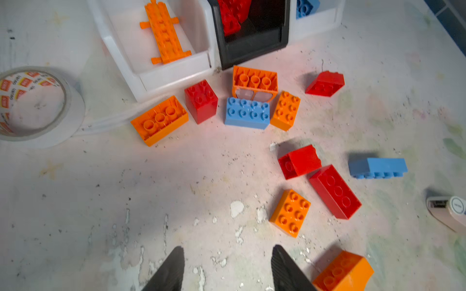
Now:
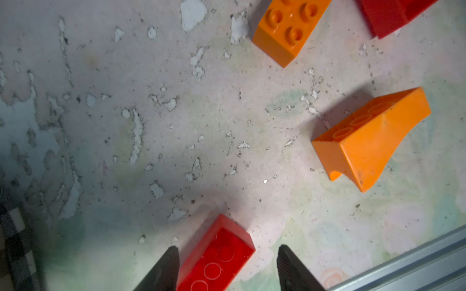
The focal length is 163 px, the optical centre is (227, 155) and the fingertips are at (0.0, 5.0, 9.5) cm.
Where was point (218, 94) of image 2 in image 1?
[251, 253]
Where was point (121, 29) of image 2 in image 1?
[198, 219]
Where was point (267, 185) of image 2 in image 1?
out of view
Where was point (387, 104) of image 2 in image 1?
[350, 263]
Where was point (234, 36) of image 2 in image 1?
[259, 219]
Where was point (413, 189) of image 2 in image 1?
out of view
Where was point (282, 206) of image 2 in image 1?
out of view
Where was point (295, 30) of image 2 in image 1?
[294, 225]
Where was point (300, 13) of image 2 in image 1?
[295, 215]
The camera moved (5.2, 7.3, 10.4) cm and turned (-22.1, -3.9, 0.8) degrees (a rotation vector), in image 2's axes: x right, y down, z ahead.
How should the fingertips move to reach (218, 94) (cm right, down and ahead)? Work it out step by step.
Match in image 1: (251, 253)
Lens distortion: small, but non-square pixels can throw off triangulation
Estimated depth ≈ 12.4 cm
Right of the camera ≈ -0.7 cm
Down from the camera ≈ -4.4 cm
From the fingertips = (right, down, depth) − fingertips = (-0.7, -4.4, 12.4) − (0.0, 5.0, 9.5) = (-0.7, -9.4, 2.9) cm
Is that point where the fingertips would close? no
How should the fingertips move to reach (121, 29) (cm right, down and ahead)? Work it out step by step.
Match in image 1: (198, 219)
Lens distortion: small, but non-square pixels can throw off triangulation
Estimated depth ≈ 11.2 cm
Right of the camera ≈ -7.3 cm
Down from the camera ≈ -8.1 cm
From the fingertips = (right, down, depth) − fingertips = (-7.3, -8.1, 11.2) − (0.0, 5.0, 9.5) = (-7.3, -13.1, 1.7) cm
Is that point where the fingertips would close? no
